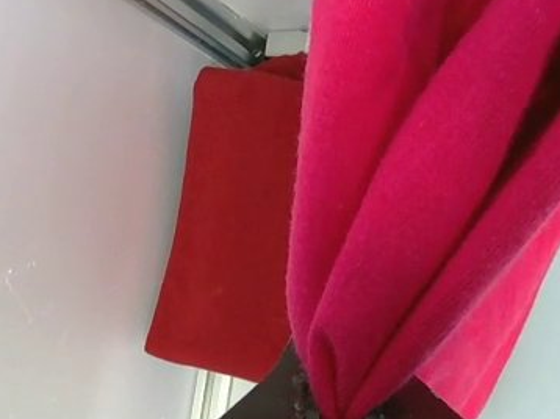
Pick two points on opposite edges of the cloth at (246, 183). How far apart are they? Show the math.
True size ≈ 23.0 cm
Edge pixels: (212, 369), (270, 59)
Size in the image = sqrt((270 - 212)^2 + (369 - 59)^2) = 315 px
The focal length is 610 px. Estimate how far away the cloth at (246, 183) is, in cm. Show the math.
Distance = focal length * true size / size in the image = 610 * 23.0 / 315 = 44.5 cm
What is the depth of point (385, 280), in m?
0.089
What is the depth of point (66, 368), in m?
0.406
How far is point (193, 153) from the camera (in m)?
0.460
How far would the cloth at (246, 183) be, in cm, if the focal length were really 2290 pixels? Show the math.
Distance = focal length * true size / size in the image = 2290 * 23.0 / 315 = 167.2 cm
